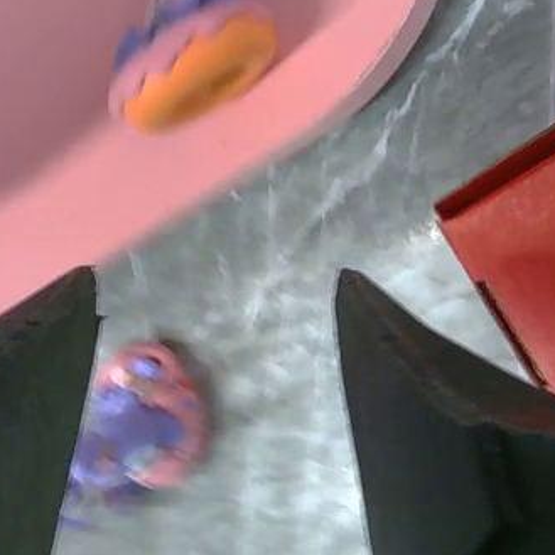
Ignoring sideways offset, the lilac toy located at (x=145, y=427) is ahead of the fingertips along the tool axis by 2.1 centimetres.
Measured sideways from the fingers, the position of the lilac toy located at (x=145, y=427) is 3.3 centimetres to the left.
